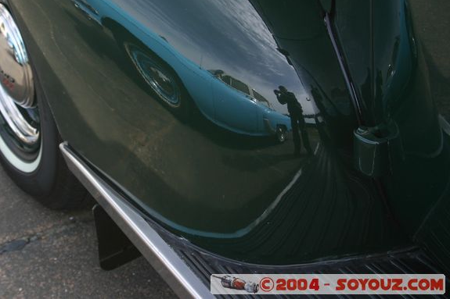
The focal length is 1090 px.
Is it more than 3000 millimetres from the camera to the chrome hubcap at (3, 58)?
No
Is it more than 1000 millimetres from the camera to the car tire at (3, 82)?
Yes
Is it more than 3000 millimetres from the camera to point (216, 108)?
No
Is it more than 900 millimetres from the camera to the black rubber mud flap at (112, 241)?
Yes
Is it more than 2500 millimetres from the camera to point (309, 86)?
No
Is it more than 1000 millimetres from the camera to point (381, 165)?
Yes
